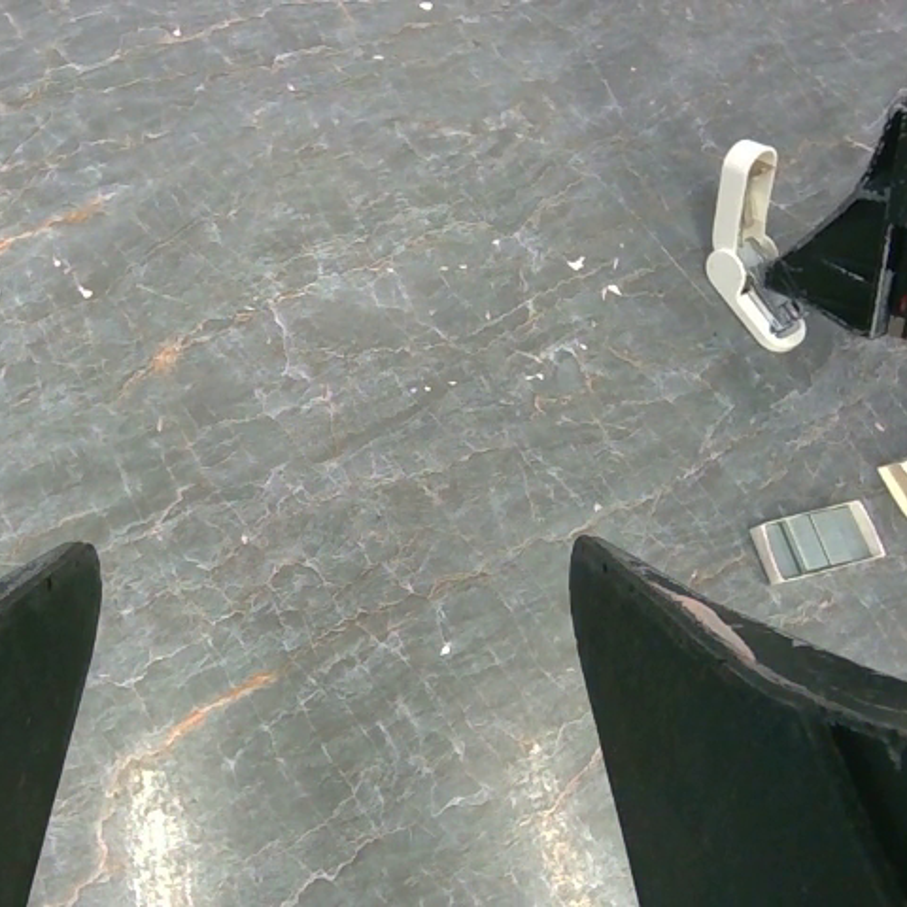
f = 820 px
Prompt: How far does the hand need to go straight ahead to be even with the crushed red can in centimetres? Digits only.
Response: no crushed red can in view

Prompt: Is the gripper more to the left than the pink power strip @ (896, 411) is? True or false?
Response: no pink power strip in this image

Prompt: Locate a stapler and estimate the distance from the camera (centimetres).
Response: (754, 248), 44.1 cm

